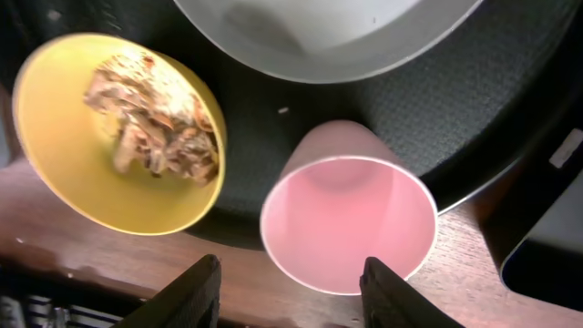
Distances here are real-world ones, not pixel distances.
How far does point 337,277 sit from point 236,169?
107 millimetres

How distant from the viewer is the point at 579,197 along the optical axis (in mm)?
198

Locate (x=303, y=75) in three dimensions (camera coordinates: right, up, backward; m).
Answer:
(0.009, 0.051, -0.172)

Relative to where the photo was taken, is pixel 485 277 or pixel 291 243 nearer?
pixel 291 243

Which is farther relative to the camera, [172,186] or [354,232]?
[172,186]

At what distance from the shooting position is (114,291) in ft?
0.970

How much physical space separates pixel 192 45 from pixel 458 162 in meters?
0.190

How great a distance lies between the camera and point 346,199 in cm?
20.3

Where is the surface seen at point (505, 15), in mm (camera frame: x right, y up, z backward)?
(119, 81, -161)

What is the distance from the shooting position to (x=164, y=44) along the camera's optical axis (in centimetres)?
18.8

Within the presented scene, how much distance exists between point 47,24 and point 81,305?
0.830 ft

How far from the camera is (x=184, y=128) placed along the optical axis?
18.6 centimetres

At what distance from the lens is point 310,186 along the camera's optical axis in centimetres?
20.6

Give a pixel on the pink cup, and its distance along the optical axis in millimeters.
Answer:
[346,223], 188 millimeters

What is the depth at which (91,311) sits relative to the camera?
0.936 ft

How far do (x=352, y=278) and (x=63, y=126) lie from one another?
0.196m

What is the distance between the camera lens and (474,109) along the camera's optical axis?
18.2 cm

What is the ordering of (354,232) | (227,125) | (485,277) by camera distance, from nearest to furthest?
(354,232)
(227,125)
(485,277)
